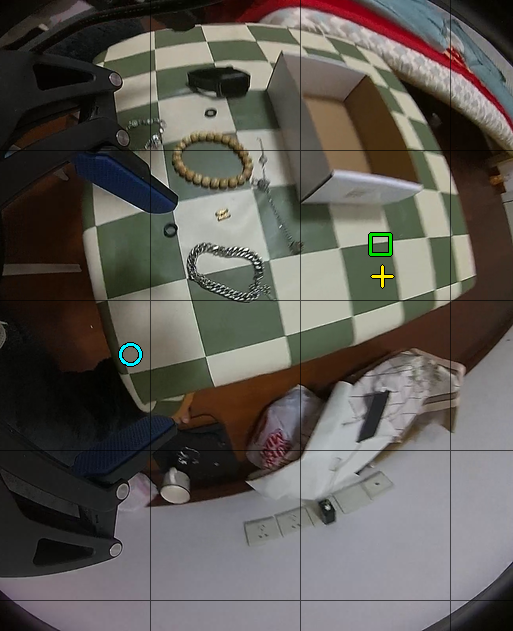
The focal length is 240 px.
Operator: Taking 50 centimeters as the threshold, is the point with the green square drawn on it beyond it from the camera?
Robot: No
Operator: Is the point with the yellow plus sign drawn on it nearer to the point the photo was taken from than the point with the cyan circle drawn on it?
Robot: No
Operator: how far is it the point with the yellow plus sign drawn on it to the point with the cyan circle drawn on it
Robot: They're about 29.1 centimeters apart.
